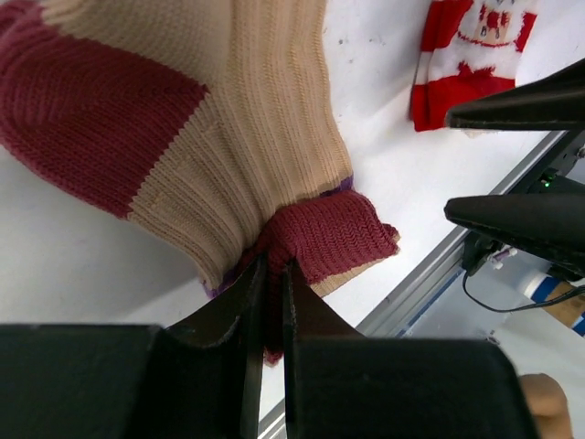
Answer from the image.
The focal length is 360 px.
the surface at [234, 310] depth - 3 inches
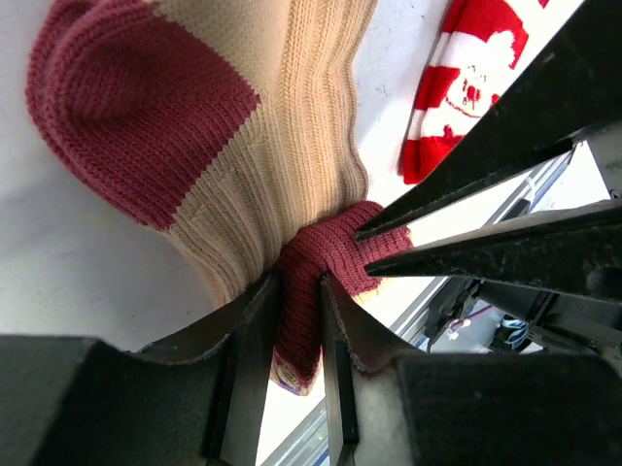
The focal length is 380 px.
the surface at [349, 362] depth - 3 inches
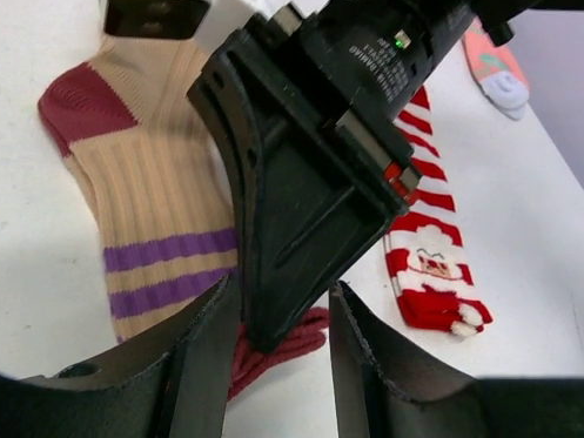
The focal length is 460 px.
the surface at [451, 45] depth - 9 inches
